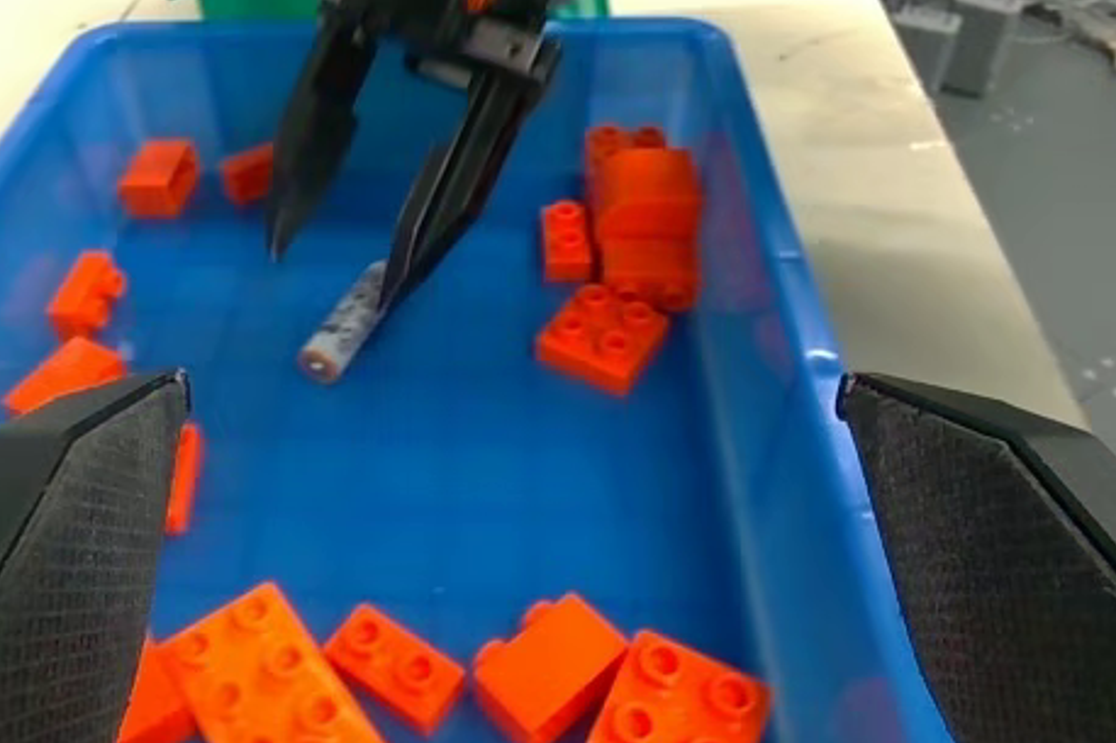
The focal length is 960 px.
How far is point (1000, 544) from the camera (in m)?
0.074
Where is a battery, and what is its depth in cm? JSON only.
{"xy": [349, 322], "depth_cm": 29.2}
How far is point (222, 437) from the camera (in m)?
0.280
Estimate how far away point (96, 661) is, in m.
0.075
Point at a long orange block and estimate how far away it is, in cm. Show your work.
Location: (539, 680)
Opposite edges: (490, 719), (603, 618)
Size in the image = sqrt((603 - 490)^2 + (719 - 618)^2) = 152 px
True size ≈ 3.3 cm
Distance from the camera = focal length * true size / size in the image = 960 * 3.3 / 152 = 20.8 cm
